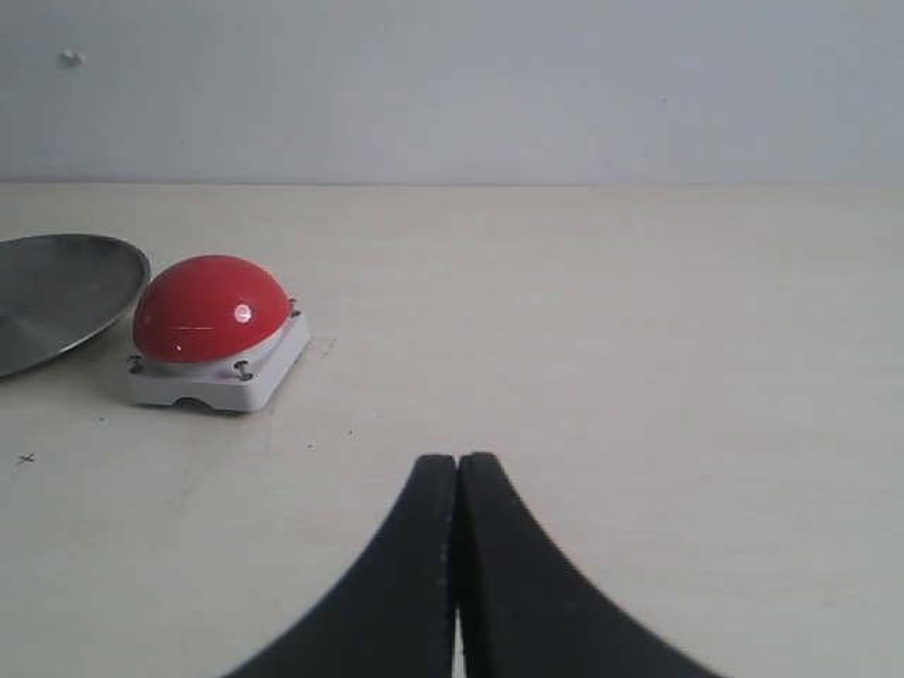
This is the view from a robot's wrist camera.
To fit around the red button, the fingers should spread 3.5 in.
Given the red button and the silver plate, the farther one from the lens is the silver plate.
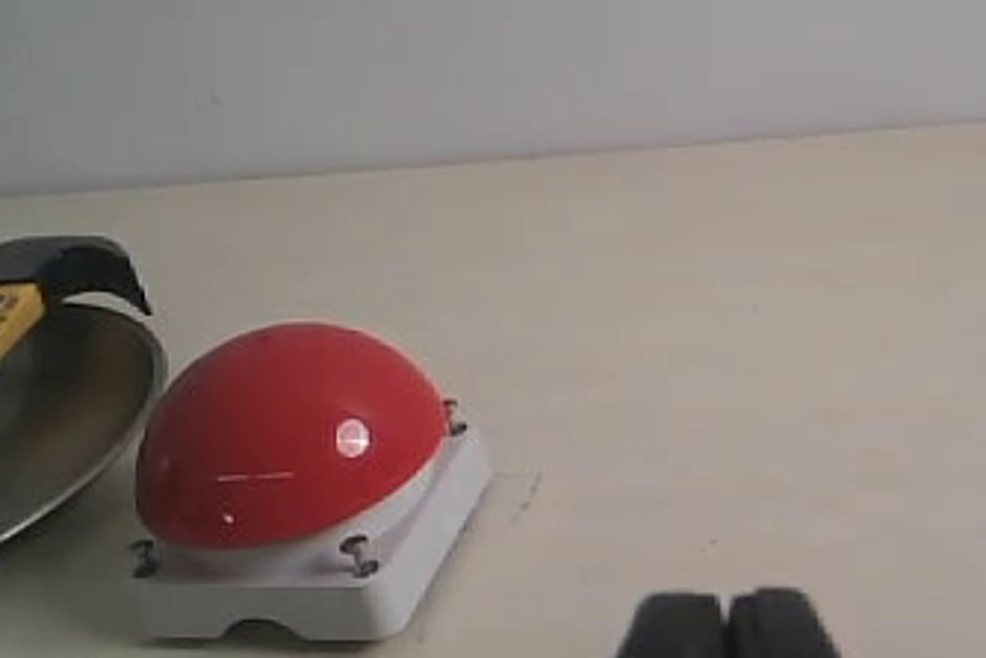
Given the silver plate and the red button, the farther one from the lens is the silver plate.
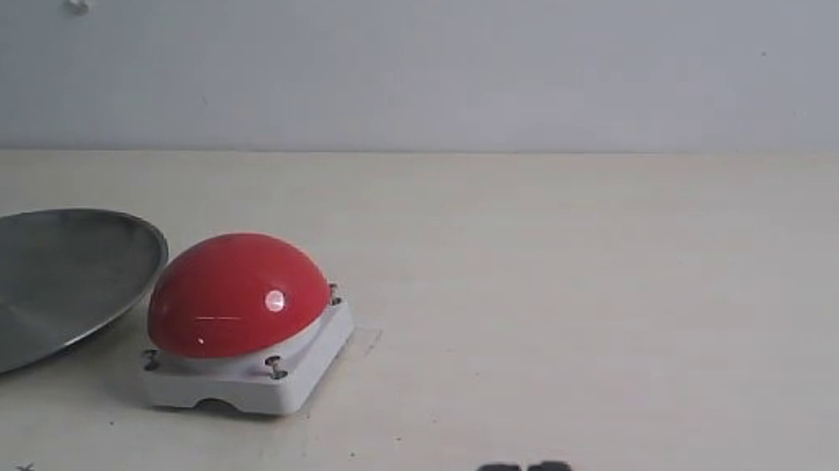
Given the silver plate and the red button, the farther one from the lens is the silver plate.
